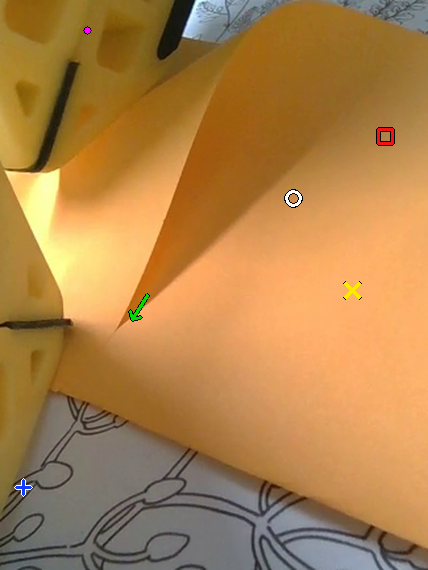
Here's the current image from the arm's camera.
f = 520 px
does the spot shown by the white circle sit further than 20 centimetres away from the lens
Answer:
nope
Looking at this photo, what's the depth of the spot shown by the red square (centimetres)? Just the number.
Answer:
9.8
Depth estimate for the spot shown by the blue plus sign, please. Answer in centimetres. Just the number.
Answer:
7.4
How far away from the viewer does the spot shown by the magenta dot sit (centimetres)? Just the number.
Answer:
9.5
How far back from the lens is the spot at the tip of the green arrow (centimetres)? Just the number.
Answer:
8.9
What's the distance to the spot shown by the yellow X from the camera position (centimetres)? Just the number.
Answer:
7.9
